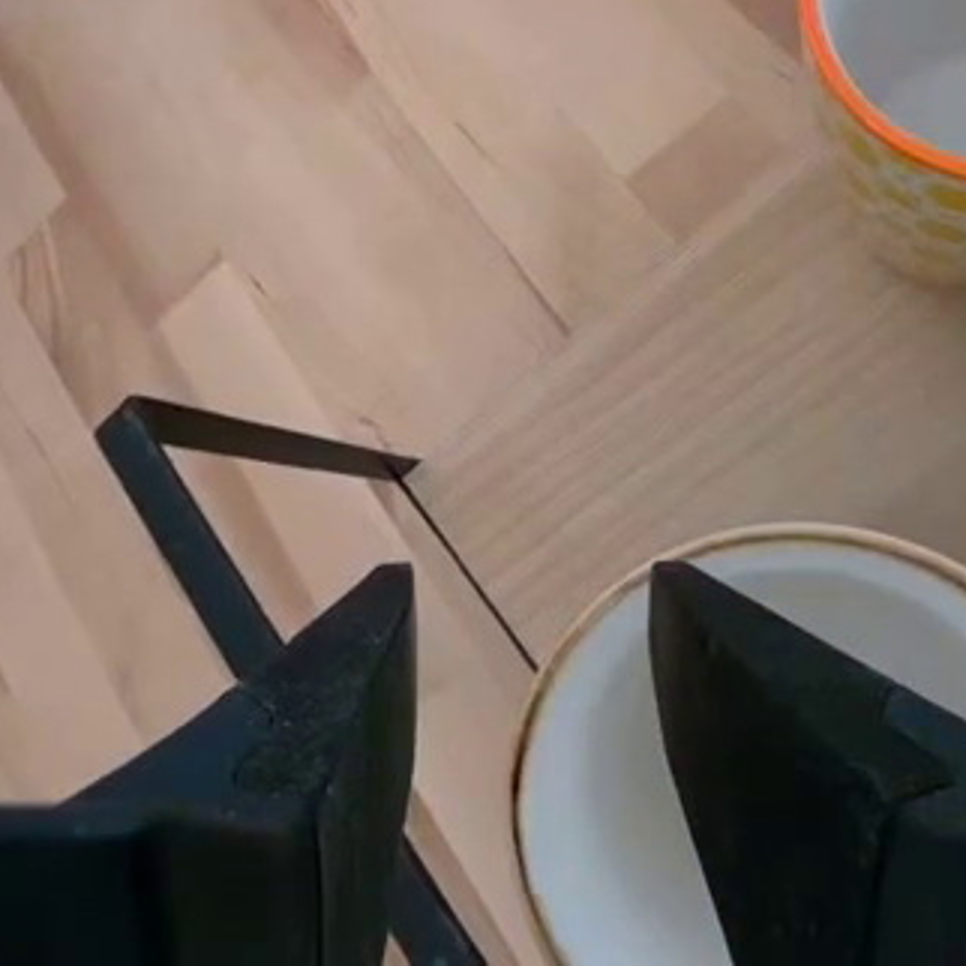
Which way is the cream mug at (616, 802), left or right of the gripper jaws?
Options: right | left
right

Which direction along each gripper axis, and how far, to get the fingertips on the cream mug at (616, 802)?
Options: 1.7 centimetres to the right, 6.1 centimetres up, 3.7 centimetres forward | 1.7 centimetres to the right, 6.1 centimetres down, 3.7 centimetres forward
1.7 centimetres to the right, 6.1 centimetres down, 3.7 centimetres forward

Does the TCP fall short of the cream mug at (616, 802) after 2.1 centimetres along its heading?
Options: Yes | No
Yes

